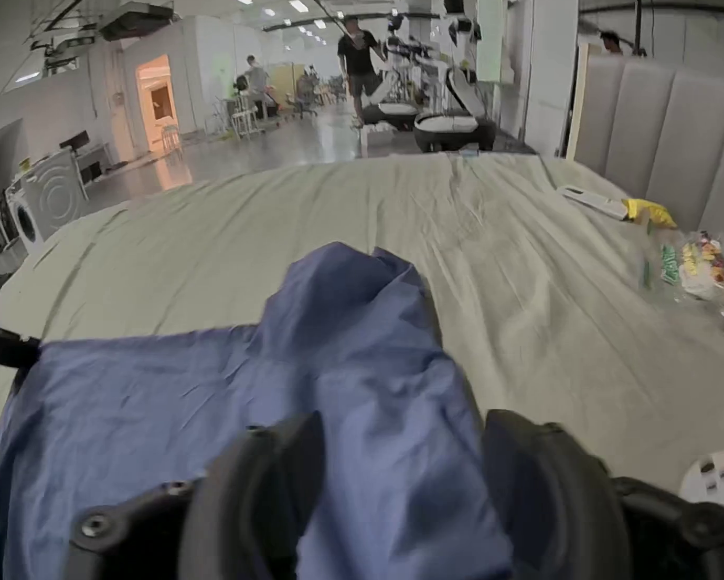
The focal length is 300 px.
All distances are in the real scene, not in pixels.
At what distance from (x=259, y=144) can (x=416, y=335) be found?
14.665ft

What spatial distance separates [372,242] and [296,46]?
6.99 m

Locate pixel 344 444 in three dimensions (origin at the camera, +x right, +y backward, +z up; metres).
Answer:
(-0.014, -0.187, -0.105)

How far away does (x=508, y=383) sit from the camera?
0.21 m

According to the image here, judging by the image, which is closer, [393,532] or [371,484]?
[393,532]

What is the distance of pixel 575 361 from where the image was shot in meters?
0.21

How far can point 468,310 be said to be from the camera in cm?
28.0

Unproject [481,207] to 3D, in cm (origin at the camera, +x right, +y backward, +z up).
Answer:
(19.6, -45.6, 13.9)

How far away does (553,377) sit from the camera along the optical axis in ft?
0.68

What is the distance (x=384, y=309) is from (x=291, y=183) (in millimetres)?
474

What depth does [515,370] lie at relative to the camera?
0.720 feet

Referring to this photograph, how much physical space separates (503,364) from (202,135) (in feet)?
23.88

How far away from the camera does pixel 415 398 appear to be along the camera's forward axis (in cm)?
20.4

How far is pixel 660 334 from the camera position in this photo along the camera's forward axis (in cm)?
20.6

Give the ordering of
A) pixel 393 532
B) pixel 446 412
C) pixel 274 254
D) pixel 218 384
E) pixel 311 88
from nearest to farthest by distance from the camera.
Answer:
1. pixel 393 532
2. pixel 446 412
3. pixel 218 384
4. pixel 274 254
5. pixel 311 88

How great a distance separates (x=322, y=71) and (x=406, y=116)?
3.55 meters

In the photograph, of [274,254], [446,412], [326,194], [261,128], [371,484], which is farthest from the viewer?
[261,128]

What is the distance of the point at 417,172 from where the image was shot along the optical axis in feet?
2.02

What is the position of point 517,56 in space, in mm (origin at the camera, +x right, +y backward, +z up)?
(1628, -2327, 2639)

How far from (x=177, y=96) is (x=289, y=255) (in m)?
7.50

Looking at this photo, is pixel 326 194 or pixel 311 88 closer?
pixel 326 194

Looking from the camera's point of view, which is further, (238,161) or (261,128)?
(261,128)

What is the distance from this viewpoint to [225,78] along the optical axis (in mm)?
5208
